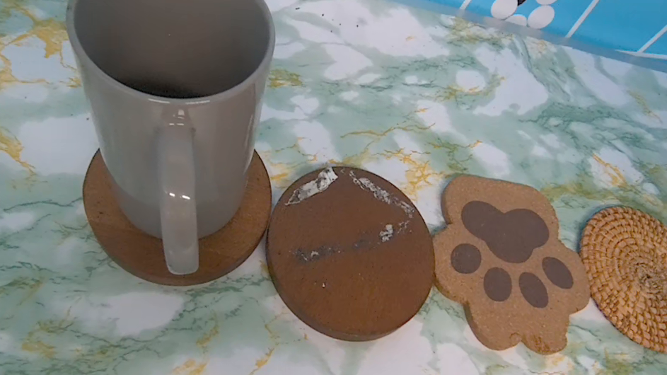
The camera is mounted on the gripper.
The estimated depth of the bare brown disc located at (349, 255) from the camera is 30 cm.
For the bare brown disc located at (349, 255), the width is 11 cm.
